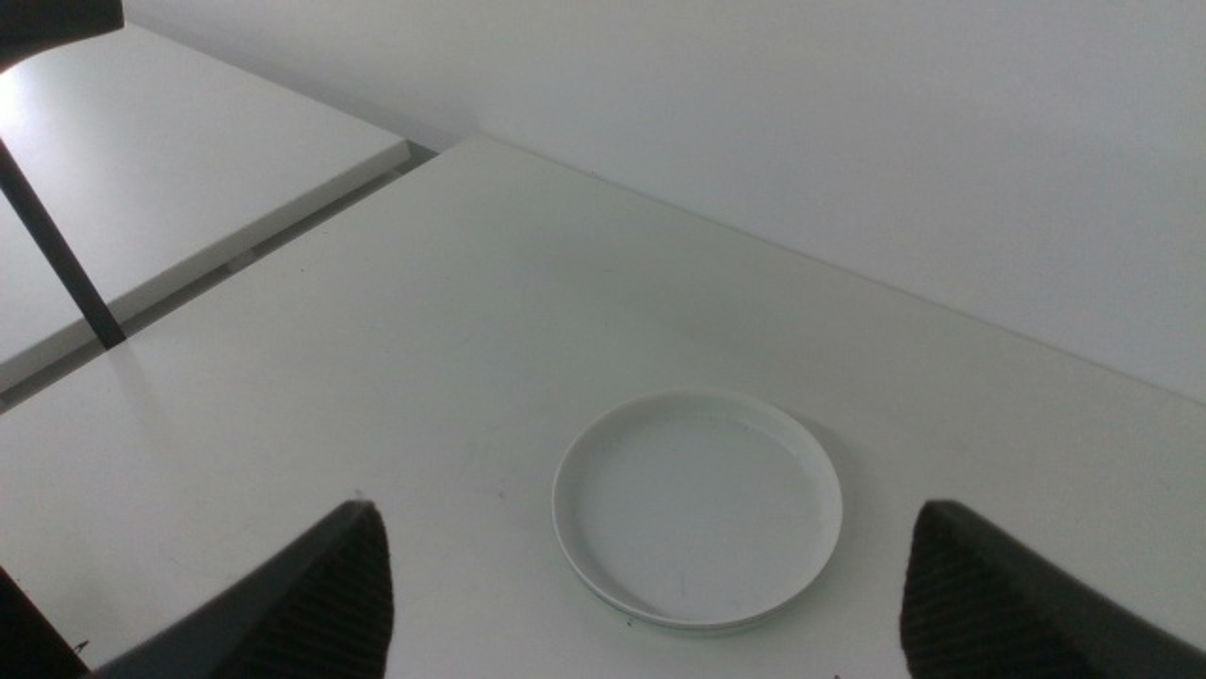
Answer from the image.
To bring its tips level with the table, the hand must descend 36.0 cm.
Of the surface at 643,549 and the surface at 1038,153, the surface at 643,549 is lower.
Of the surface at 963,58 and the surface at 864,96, the surface at 864,96 is lower.
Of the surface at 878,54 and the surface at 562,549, the surface at 878,54 is higher.
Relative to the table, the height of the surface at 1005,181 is 12.5 cm.
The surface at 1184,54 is 23.7 cm above the table.
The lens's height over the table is 46.4 cm.
